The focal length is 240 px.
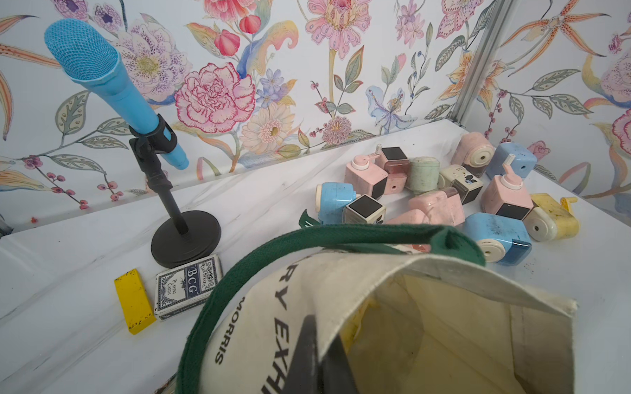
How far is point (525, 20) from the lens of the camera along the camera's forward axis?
1.919ft

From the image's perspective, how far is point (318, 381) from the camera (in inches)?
2.66

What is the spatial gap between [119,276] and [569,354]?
0.51 m

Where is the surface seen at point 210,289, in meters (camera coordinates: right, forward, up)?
(-0.151, 0.347, -0.126)

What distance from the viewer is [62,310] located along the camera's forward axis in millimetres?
345

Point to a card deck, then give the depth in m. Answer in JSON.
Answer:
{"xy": [187, 286], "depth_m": 0.351}

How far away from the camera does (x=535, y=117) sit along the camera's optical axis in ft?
2.02

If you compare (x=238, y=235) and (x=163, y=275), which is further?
(x=238, y=235)

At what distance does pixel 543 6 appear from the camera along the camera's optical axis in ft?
1.79

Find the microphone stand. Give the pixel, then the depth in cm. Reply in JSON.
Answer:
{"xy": [185, 238], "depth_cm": 40.8}

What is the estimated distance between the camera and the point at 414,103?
27.71 inches

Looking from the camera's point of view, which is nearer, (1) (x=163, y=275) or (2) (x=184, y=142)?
(1) (x=163, y=275)

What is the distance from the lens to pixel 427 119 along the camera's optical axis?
2.517ft

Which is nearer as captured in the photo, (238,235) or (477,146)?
(238,235)

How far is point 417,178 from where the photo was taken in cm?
46.2

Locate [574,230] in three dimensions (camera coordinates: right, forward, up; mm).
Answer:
(457, 405, -56)

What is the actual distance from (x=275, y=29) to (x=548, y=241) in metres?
0.64

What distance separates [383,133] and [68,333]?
0.77 metres

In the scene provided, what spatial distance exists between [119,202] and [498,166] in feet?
2.74
